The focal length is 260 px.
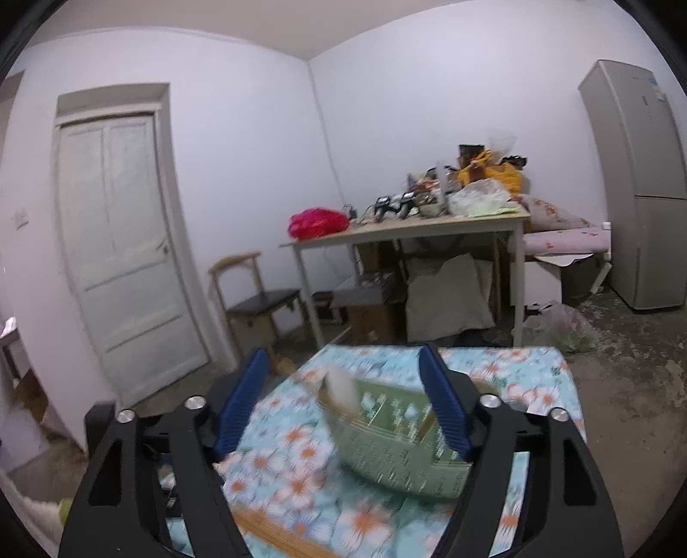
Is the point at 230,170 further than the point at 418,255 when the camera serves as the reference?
No

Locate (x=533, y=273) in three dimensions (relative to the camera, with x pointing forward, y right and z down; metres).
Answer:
(1.359, 1.243, -0.065)

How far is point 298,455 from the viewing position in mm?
313

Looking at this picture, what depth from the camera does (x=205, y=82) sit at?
1358mm

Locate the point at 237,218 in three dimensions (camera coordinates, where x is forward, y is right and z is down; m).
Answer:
(1.692, -0.703, -0.449)

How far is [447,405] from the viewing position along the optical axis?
81 millimetres

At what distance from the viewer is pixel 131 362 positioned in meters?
1.262

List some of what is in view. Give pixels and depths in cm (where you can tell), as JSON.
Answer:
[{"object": "white door", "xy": [125, 241], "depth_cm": 126.0}, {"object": "chopsticks", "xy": [275, 537]}, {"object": "blurred holder", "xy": [399, 447], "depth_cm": 19.9}]

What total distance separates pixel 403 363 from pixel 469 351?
13.2 cm

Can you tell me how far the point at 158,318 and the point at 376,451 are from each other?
69.01 inches

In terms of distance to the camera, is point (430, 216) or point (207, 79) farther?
point (207, 79)

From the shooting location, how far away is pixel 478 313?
1.398 metres

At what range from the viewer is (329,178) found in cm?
249.5

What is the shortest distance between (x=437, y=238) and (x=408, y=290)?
67.9 cm

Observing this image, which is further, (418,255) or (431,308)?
(418,255)

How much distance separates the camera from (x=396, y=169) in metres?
2.158

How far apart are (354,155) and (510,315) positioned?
1964mm

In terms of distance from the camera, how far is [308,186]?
7.395ft
